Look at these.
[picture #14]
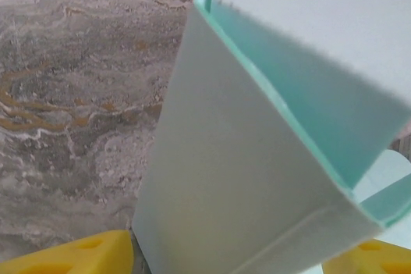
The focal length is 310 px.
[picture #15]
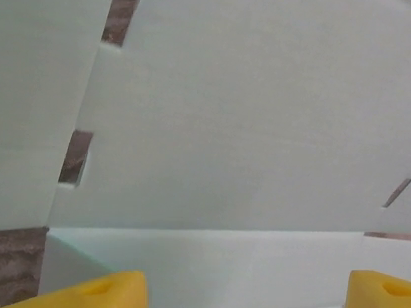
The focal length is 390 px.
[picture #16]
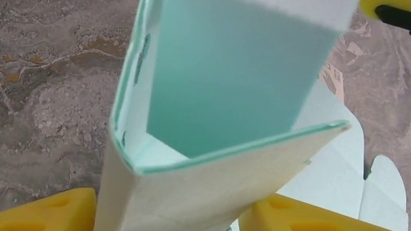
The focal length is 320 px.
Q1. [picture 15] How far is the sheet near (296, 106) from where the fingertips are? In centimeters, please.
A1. 5.8 centimeters

